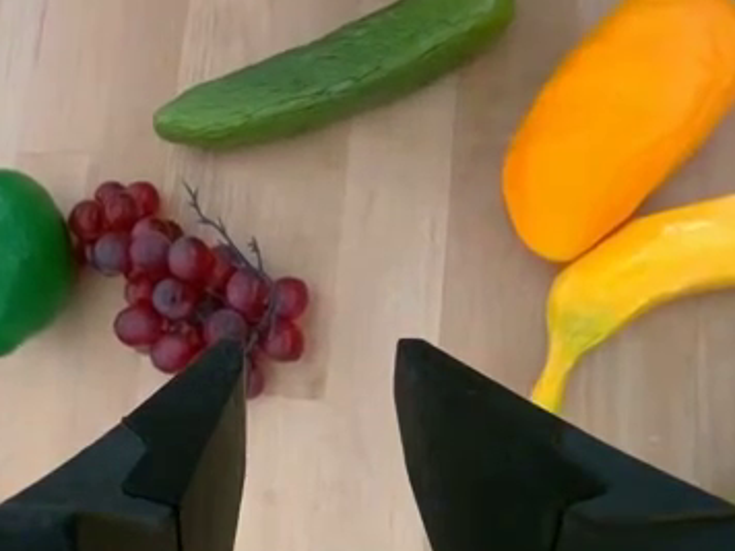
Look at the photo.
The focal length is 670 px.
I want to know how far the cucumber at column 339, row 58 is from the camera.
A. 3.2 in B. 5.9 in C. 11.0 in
C.
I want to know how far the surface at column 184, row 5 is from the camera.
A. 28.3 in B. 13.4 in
B.
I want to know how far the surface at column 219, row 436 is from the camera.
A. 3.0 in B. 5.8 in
A.
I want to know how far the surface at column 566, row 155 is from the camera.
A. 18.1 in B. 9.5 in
B.
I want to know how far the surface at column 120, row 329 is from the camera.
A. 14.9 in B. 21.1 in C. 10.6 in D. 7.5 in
C.
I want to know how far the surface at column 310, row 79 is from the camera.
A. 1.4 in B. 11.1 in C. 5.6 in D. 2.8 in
B.
